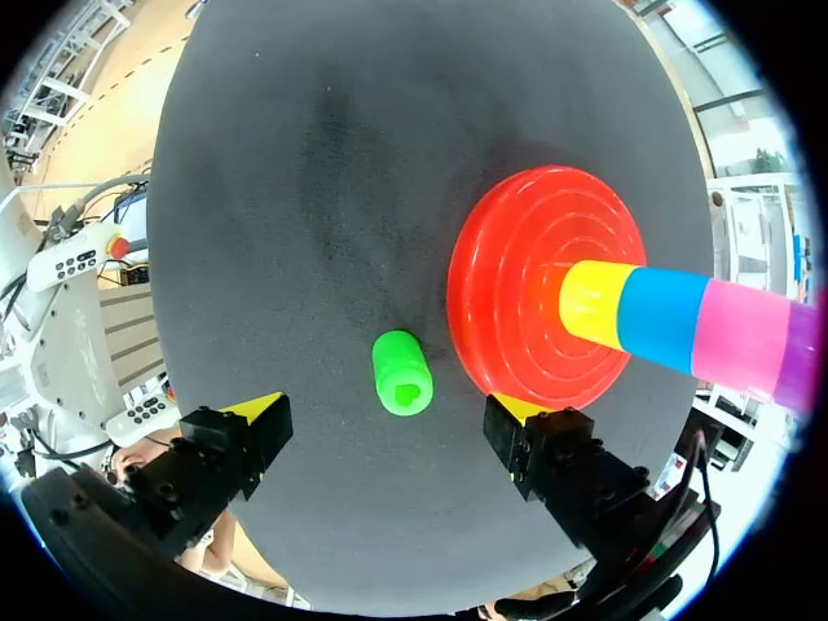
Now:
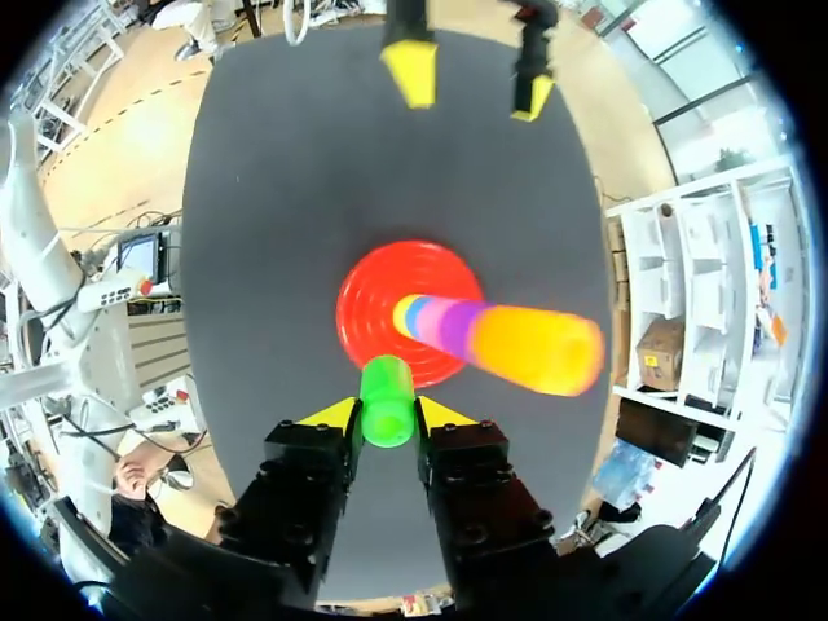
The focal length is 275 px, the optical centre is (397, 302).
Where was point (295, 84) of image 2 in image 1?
out of view
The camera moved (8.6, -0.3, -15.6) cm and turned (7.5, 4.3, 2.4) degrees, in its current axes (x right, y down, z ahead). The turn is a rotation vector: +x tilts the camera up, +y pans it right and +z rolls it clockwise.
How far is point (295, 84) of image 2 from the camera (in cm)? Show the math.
Match in image 1: out of view, so can't triangulate
Estimated depth ≈ 28.8 cm
